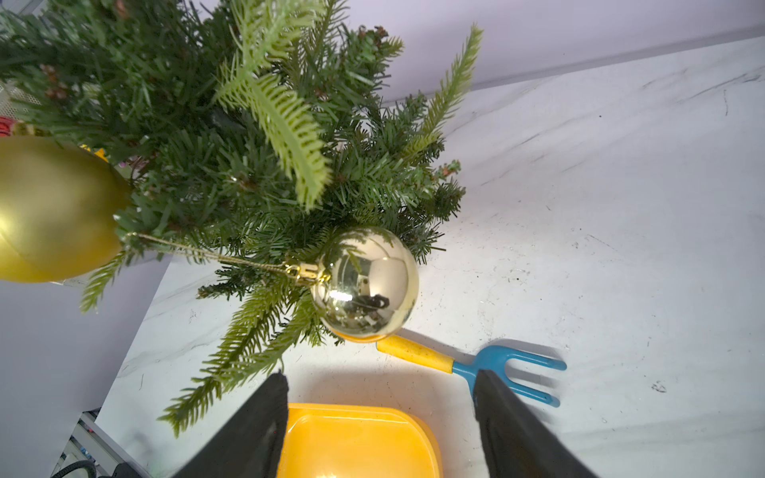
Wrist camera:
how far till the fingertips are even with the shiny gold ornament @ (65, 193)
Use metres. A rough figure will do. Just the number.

0.04

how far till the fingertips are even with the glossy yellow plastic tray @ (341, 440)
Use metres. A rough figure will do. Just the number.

0.14

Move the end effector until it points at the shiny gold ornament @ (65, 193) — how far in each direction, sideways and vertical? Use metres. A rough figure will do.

0.13 left, 0.05 up

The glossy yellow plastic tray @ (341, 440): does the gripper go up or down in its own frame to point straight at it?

down

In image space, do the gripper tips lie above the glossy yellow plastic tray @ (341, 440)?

yes

